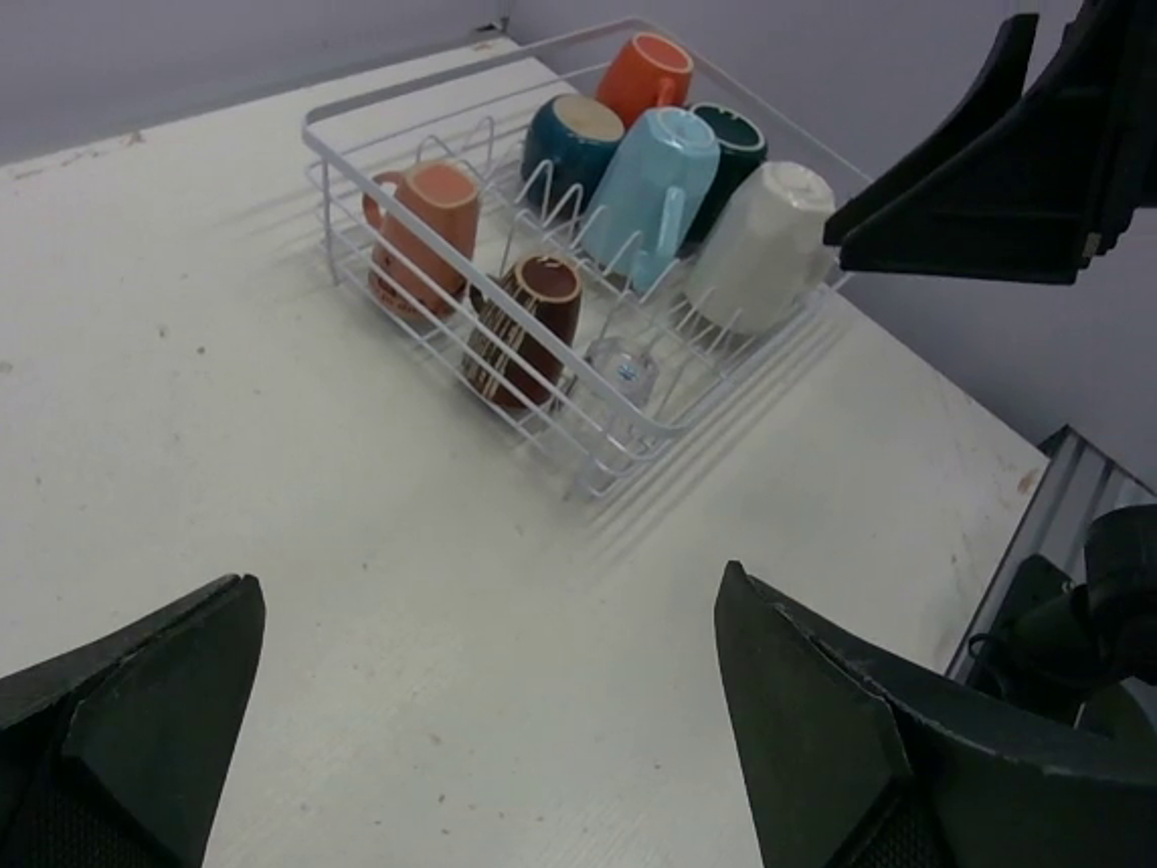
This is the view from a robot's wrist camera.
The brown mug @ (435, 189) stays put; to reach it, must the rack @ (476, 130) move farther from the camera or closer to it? Closer
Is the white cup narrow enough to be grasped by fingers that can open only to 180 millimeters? Yes
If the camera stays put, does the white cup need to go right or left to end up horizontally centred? Left
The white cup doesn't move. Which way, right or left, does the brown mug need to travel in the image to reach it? Right
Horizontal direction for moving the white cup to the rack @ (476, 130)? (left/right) Left
